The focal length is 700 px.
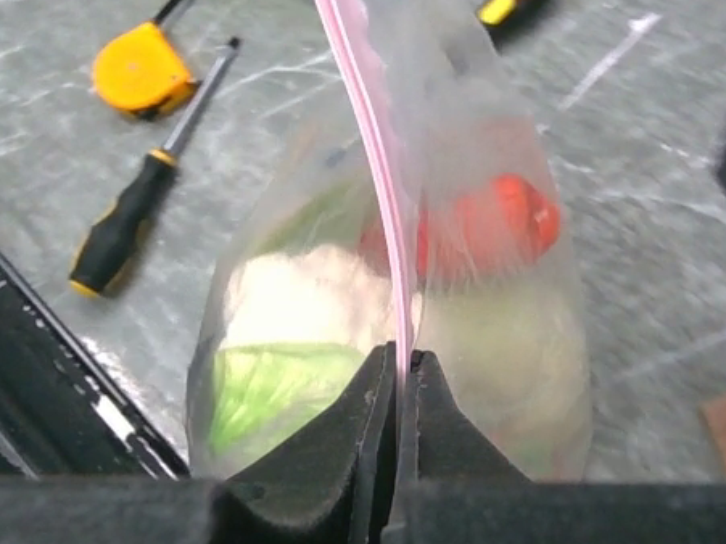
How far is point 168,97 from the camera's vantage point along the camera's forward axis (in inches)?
18.95

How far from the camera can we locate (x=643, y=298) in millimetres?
425

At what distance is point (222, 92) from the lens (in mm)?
491

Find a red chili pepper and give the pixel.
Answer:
(493, 219)

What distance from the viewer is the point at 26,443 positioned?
0.45m

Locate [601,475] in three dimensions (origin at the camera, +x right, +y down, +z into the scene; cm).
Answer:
(14.3, 12.2, 40.6)

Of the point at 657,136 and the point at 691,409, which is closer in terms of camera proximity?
the point at 691,409

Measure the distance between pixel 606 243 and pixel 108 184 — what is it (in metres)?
0.33

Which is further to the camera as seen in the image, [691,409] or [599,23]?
[599,23]

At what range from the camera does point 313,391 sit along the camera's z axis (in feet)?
0.66

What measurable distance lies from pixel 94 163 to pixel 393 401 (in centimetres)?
43.4

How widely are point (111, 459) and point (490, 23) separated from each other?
36.6cm

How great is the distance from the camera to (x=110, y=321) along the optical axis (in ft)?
1.53

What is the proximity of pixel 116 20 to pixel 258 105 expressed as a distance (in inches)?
4.96

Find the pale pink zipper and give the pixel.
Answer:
(358, 66)

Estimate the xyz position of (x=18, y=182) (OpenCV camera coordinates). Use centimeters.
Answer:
(-23.2, -6.1, 49.6)

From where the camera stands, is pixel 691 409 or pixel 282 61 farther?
pixel 282 61

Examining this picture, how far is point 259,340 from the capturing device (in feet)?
0.71

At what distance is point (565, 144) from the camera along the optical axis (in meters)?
0.45
